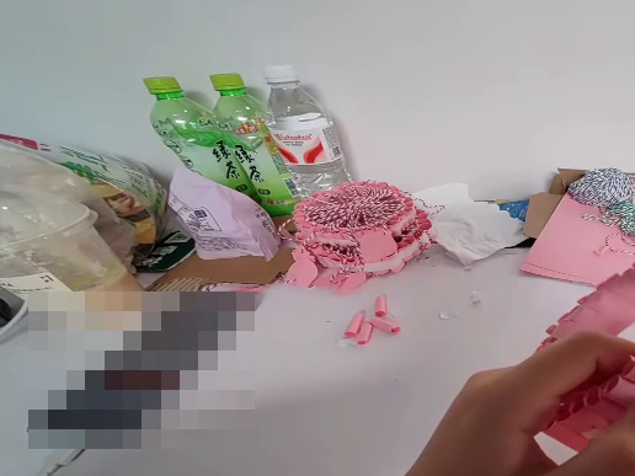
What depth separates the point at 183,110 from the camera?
554mm

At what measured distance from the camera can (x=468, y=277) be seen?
1.202 ft

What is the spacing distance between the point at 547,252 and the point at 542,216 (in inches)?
3.58

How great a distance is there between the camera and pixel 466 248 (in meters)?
0.409

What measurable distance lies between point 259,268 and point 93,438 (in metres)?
0.221

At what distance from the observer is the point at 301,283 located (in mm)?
427

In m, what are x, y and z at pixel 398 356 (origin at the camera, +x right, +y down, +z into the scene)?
(0.057, 0.122, 0.296)

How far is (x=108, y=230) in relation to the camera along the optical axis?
47.2 centimetres

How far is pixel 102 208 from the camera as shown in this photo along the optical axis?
46.8cm

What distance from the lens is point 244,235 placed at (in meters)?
0.449

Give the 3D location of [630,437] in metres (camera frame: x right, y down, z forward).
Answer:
(0.070, 0.063, 0.068)

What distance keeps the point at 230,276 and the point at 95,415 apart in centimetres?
18.8

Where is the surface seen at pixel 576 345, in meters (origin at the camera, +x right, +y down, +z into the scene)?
(0.074, 0.042, 0.097)

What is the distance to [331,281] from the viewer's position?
0.411m

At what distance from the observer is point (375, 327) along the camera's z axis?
1.082 feet
